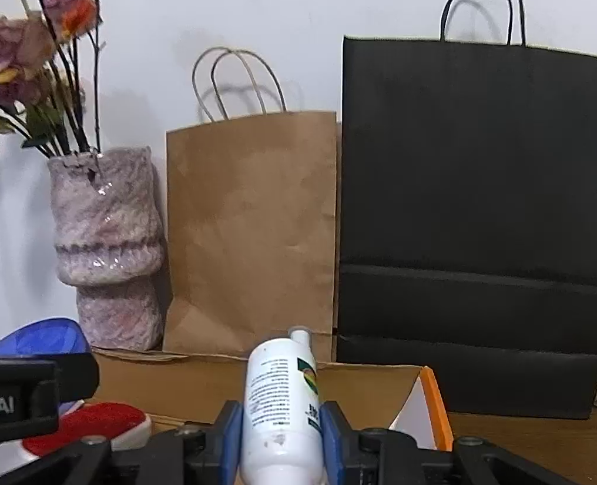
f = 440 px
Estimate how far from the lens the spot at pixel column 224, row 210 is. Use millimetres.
450 millimetres

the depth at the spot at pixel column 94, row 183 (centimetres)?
42.4 centimetres

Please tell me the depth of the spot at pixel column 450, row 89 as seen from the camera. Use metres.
0.333 metres

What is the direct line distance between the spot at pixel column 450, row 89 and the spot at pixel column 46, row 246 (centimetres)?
61.1 centimetres

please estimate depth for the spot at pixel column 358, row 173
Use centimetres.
36.2 centimetres

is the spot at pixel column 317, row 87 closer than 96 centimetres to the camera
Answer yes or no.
Yes

